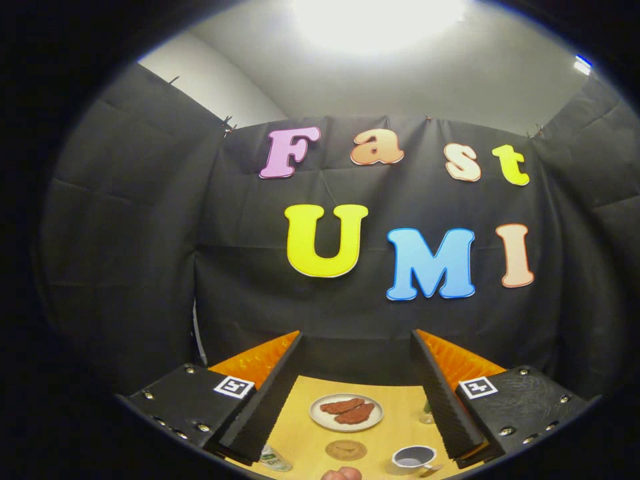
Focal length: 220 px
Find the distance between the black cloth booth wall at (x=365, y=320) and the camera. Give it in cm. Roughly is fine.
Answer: ~69 cm
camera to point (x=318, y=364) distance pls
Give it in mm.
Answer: ~684 mm
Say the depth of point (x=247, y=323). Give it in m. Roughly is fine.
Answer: ~0.77 m
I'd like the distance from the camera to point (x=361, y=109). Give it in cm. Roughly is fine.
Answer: ~177 cm
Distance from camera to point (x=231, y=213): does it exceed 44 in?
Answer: No
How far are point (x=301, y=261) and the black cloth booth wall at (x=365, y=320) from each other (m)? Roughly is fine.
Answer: ~0.33 m
